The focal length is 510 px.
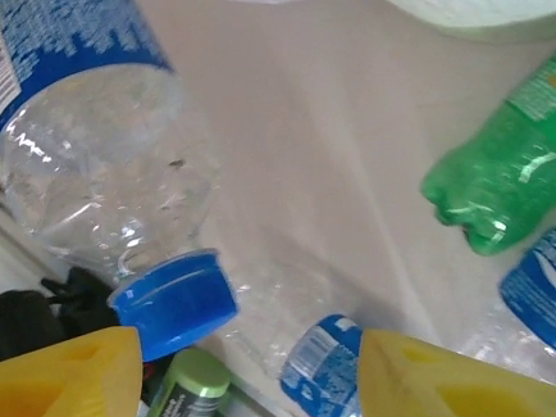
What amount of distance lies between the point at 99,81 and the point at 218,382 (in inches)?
12.76

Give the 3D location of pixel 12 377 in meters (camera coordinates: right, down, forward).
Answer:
(-0.038, 0.024, 0.071)

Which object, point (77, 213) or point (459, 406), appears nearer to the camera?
point (459, 406)

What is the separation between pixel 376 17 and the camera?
36.0cm

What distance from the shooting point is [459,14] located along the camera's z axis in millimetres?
259

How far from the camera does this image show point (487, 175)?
10.60 inches

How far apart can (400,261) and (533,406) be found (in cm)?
28.5

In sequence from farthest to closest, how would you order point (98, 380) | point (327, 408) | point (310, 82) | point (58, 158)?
point (310, 82) > point (327, 408) > point (58, 158) > point (98, 380)

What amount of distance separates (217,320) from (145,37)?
8.5 centimetres

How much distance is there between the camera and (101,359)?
0.252 feet

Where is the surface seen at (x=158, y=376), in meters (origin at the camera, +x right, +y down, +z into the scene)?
(-0.104, 0.145, 0.440)

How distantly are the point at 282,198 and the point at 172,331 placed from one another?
0.28 m

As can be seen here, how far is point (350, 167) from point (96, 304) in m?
0.30

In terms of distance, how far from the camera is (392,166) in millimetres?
353

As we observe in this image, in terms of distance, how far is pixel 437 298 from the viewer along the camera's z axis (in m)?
0.34

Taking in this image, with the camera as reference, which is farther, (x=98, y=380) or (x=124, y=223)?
(x=124, y=223)

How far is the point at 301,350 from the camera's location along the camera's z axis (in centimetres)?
32.1

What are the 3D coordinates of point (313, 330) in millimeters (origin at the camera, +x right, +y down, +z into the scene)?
(22, 76, 326)

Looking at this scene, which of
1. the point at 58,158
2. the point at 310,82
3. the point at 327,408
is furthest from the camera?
the point at 310,82

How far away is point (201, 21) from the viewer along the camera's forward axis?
0.46 m

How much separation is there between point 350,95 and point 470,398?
316 mm

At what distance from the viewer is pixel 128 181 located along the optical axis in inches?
5.25

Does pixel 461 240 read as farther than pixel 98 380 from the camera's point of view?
Yes
